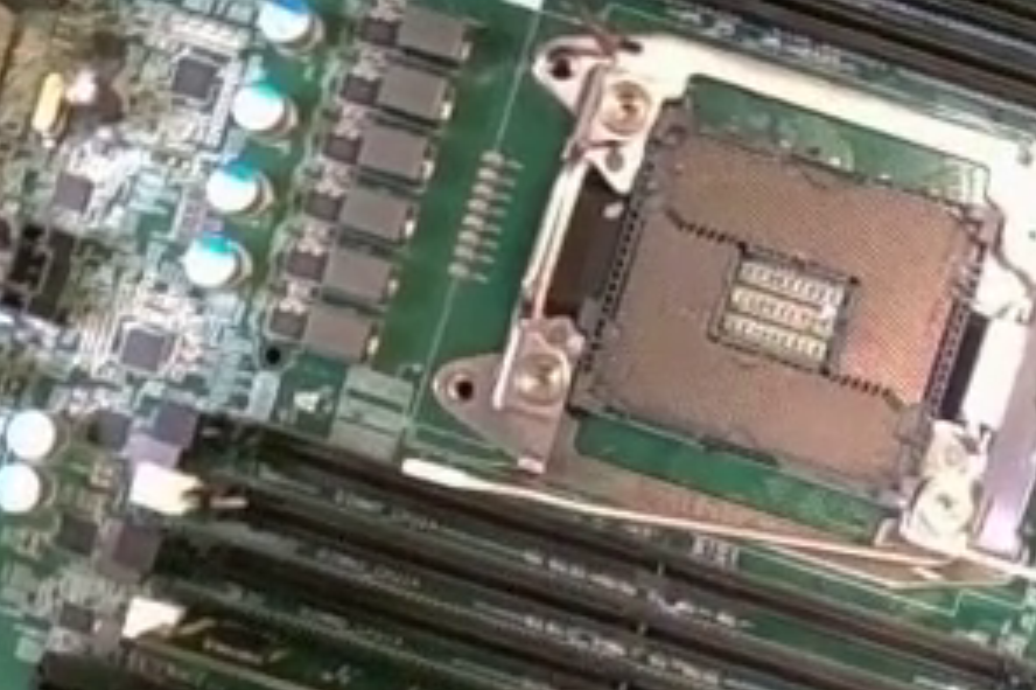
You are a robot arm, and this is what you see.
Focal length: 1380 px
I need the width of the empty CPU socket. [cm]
5.7 cm.
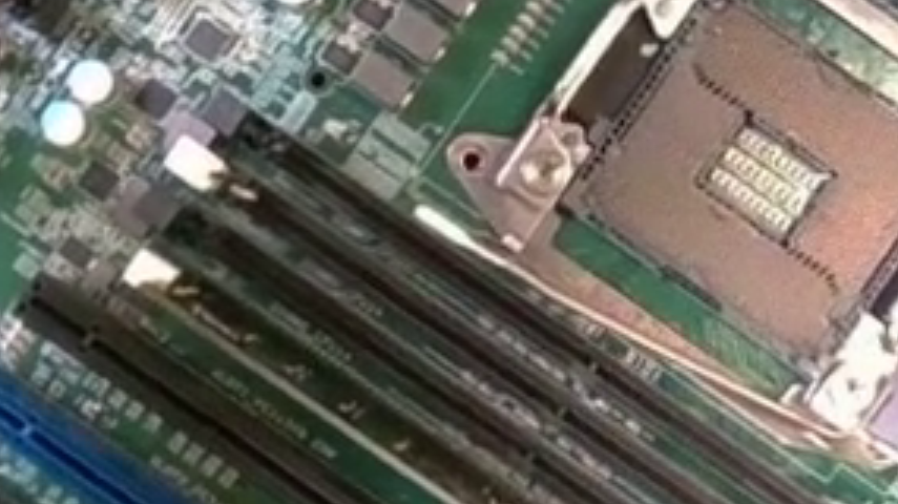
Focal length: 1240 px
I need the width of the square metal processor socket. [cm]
5.8 cm.
